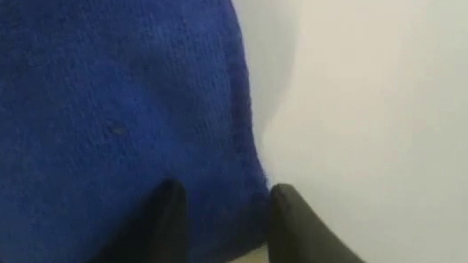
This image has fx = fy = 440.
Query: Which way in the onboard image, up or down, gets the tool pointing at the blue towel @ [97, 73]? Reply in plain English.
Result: To point straight at the blue towel, the robot's hand shifts in its camera picture up.
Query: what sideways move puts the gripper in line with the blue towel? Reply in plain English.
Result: Compared with the fingertips, the blue towel sits off to the side by 32 mm to the left.
